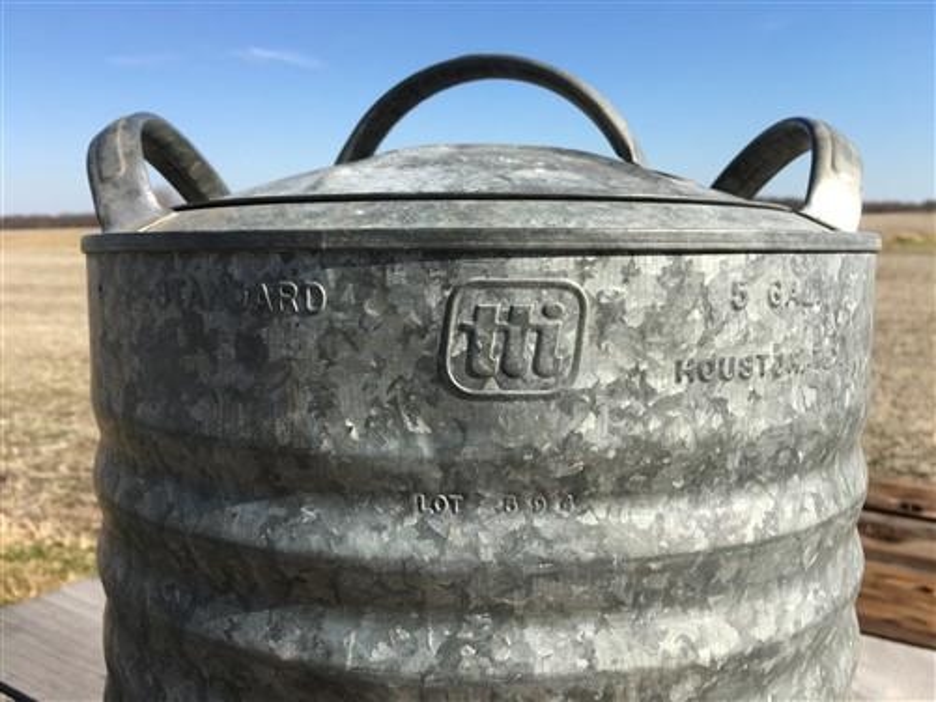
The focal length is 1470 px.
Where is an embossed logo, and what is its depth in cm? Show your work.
Pixel: (514, 336)
Endpoints: (443, 351), (583, 322)
Apparent size = √((583 − 443)² + (351 − 322)²) = 143 px
Physical size ≈ 5.2 cm
Depth = focal length × physical size / apparent size = 1470 × 5.2 / 143 = 53.5 cm
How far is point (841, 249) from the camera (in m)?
0.585
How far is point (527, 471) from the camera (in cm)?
54.4
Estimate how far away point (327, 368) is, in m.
0.543
